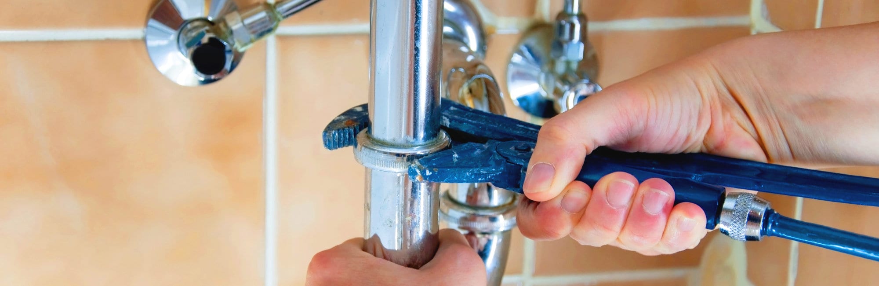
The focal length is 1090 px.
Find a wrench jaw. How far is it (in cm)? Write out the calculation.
Location: (476, 164)
Opposite edges: (408, 168), (526, 162)
Size in pixels = √((526 - 408)² + (168 - 162)²) = 118 px
Actual size ≈ 5.5 cm
Depth = focal length × actual size / size in pixels = 1090 × 5.5 / 118 = 50.8 cm
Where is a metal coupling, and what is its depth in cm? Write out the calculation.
Location: (393, 153)
Opposite edges: (354, 155), (447, 145)
Size in pixels = √((447 - 354)² + (155 - 145)²) = 94 px
Actual size ≈ 4.3 cm
Depth = focal length × actual size / size in pixels = 1090 × 4.3 / 94 = 49.9 cm
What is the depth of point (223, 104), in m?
0.699
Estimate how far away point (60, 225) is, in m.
0.697
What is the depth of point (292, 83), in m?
0.708
